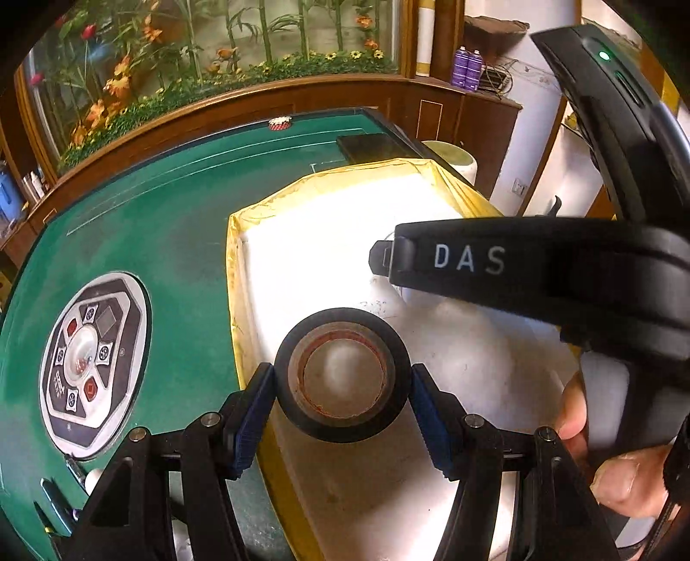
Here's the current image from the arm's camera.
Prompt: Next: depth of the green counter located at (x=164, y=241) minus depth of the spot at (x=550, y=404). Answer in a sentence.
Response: Depth difference is 4.1 inches.

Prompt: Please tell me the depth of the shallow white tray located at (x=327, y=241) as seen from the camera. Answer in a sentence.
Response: Its depth is about 7.9 inches.

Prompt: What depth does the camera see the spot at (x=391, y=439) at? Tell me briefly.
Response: 5.0 inches, roughly.

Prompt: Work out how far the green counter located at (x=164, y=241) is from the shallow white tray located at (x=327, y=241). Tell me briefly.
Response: Somewhere around 6.9 inches.

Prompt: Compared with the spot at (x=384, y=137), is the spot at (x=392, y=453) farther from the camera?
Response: No.

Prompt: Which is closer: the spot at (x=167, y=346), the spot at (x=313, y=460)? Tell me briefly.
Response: The spot at (x=313, y=460).

